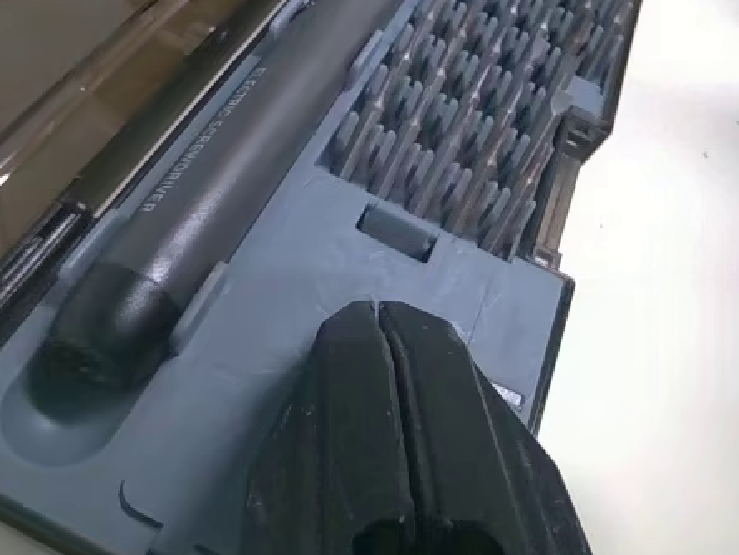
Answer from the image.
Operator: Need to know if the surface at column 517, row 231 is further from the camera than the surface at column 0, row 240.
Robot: yes
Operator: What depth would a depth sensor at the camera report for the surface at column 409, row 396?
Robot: approximately 6.8 cm
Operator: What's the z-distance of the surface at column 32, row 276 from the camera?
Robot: approximately 9.7 cm
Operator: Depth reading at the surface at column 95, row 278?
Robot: approximately 9.0 cm
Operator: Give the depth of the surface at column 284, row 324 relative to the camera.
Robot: approximately 10.0 cm
